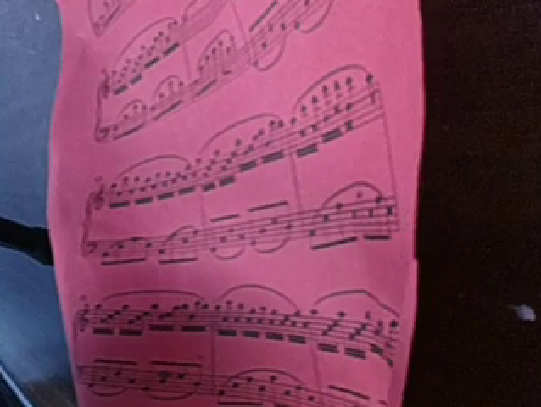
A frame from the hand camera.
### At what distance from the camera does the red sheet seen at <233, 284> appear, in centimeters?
15.8 centimeters from the camera.

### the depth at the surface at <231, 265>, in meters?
Maybe 0.158 meters.

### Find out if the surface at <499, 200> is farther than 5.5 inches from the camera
No.

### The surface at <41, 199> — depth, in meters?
Around 0.297 meters.

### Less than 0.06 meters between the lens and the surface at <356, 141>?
No.

